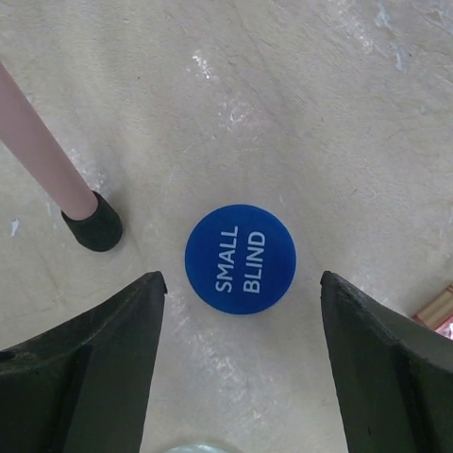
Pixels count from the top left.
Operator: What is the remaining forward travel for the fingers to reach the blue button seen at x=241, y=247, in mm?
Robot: ~35mm
